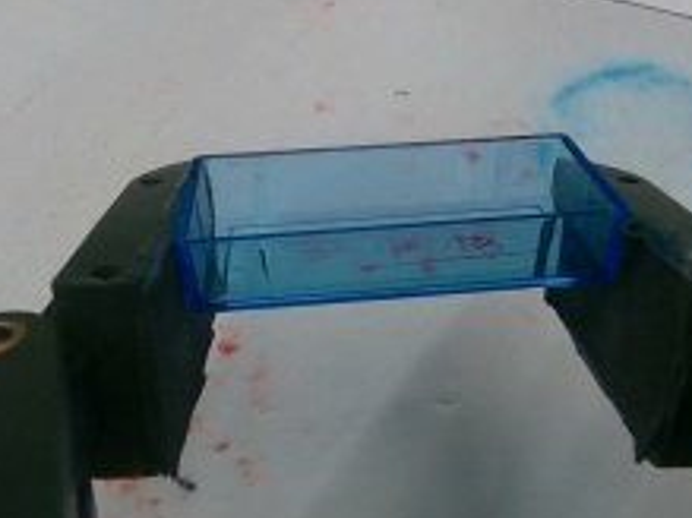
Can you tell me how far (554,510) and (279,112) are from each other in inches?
4.44

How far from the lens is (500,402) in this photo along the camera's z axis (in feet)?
0.42

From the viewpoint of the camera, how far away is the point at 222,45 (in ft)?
0.63

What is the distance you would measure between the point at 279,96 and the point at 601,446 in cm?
11.4

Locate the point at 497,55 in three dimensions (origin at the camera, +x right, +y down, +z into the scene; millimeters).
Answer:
(37, -50, 169)

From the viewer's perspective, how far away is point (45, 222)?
175 millimetres

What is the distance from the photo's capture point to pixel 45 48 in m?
0.21

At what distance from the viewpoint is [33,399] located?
0.07m

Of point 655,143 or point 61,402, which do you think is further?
point 655,143

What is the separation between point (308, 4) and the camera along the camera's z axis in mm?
193

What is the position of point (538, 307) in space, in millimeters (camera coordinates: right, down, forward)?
(38, 10, 135)

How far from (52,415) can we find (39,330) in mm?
15

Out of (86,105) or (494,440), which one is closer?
(494,440)

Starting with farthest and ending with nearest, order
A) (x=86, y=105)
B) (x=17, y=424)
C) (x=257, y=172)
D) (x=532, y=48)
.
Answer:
1. (x=86, y=105)
2. (x=532, y=48)
3. (x=257, y=172)
4. (x=17, y=424)

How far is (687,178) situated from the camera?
0.14 metres

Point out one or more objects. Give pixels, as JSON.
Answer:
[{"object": "clear blue stamp cap", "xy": [396, 219]}]

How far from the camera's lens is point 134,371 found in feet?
0.25

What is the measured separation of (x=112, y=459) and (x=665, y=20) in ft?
0.51
